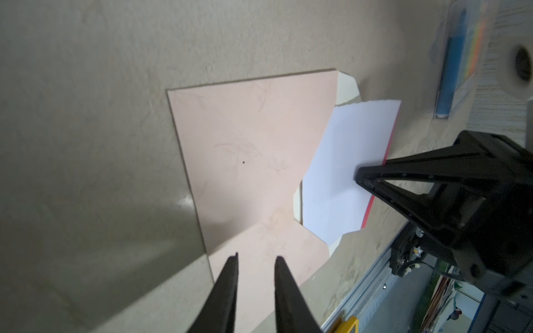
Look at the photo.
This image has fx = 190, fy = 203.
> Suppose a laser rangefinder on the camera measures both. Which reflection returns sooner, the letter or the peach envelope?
the peach envelope
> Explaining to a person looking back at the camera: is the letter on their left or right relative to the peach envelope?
left
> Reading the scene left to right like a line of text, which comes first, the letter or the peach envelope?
the peach envelope
